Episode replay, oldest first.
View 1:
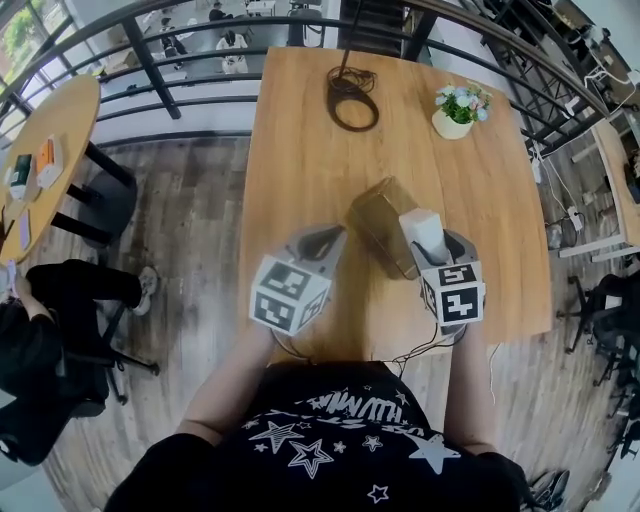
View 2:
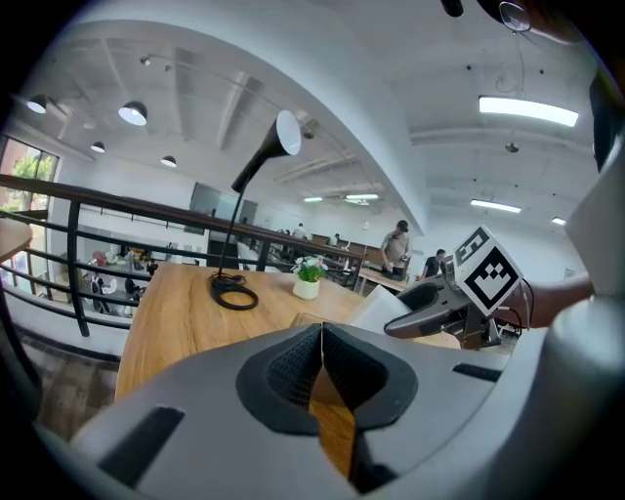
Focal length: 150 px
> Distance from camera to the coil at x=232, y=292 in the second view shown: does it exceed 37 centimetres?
Yep
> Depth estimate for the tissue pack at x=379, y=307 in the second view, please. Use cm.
21.4 centimetres
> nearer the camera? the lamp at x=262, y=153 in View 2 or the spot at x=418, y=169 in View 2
The lamp at x=262, y=153 in View 2
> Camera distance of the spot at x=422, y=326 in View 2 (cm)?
15.7 centimetres
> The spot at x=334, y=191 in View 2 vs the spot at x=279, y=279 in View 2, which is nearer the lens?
The spot at x=279, y=279 in View 2
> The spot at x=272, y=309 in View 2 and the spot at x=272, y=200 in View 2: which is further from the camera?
The spot at x=272, y=200 in View 2
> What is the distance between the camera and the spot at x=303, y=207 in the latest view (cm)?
582.1 centimetres
